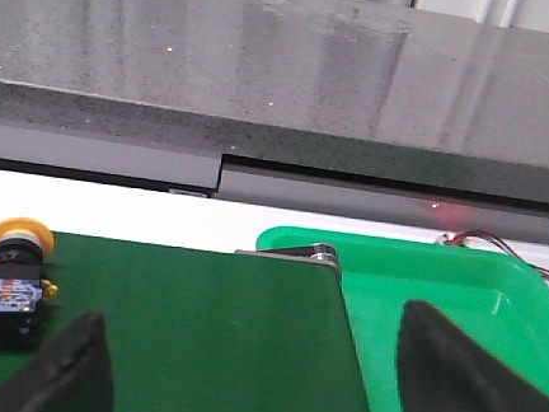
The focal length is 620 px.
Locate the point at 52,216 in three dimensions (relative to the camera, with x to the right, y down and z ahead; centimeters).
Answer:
(-19.8, 1.0, 55.4)

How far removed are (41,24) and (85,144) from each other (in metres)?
0.19

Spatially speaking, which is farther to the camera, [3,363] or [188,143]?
[188,143]

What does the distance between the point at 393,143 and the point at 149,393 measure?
368 millimetres

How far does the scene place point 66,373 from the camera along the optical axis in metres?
0.09

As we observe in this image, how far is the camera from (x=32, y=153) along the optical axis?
597 mm

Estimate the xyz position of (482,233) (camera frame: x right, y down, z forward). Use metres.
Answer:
(0.216, 0.028, 0.667)

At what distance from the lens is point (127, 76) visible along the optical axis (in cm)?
61.3

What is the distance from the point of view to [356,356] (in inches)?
15.21

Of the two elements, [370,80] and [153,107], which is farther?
[370,80]

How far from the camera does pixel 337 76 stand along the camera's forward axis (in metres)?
0.74

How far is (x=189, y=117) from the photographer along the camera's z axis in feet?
1.90

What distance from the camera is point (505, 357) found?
0.52m

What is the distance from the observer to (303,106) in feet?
2.10

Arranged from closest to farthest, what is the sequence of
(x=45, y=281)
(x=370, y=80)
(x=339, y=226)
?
(x=45, y=281), (x=339, y=226), (x=370, y=80)

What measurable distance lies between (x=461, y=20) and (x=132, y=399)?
1021 mm

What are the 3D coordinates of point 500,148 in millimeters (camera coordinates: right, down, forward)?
(230, -59, 650)

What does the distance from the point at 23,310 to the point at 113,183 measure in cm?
30.8

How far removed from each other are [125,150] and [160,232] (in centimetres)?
9.4

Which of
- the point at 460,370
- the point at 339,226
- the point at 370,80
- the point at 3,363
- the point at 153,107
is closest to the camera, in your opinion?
the point at 460,370

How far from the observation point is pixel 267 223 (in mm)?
615

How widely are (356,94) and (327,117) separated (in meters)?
0.09

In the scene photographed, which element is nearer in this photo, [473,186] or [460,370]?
[460,370]
